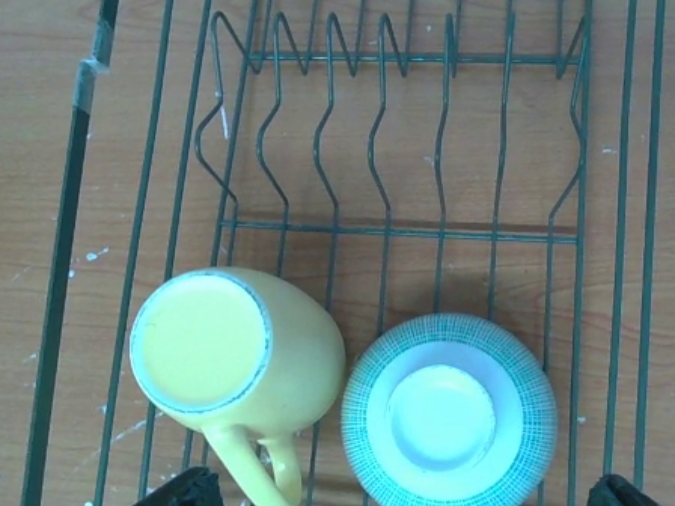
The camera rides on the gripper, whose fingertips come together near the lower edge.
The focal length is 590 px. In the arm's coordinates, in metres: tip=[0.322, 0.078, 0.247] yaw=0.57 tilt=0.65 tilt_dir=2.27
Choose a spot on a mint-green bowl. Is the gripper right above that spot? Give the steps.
Mint-green bowl: at (446, 419)
Going straight down, the gripper lands at: (444, 426)
Error right in the picture ≈ 0.002 m
Error up in the picture ≈ 0.003 m
Picture right, in the arm's axes = (cos(yaw), sin(yaw)) = (cos(0.57), sin(0.57)) = (0.842, 0.540)
Picture up, in the arm's axes = (-sin(yaw), cos(yaw)) = (-0.540, 0.842)
Move = error right · picture right + error up · picture up = 0.002 · (0.842, 0.540) + 0.003 · (-0.540, 0.842) = (0.000, 0.004) m
Target = tip + move = (0.322, 0.078) + (0.000, 0.004) = (0.322, 0.082) m
Distance to move = √(0.000² + 0.004²) = 0.004 m
Lined up (within 0.02 m)? 0.004 < 0.02, so yes
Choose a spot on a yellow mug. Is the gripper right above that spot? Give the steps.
Yellow mug: at (234, 348)
Going straight down, the gripper lands at: (444, 426)
Error right in the picture ≈ -0.077 m
Error up in the picture ≈ 0.032 m
Picture right, in the arm's axes = (cos(yaw), sin(yaw)) = (cos(0.57), sin(0.57)) = (0.842, 0.540)
Picture up, in the arm's axes = (-sin(yaw), cos(yaw)) = (-0.540, 0.842)
Move = error right · picture right + error up · picture up = -0.077 · (0.842, 0.540) + 0.032 · (-0.540, 0.842) = (-0.082, -0.015) m
Target = tip + move = (0.322, 0.078) + (-0.082, -0.015) = (0.240, 0.063) m
Distance to move = √((-0.082)² + (-0.015)²) = 0.083 m
Lined up (within 0.02 m)? 0.083 ≥ 0.02, so no
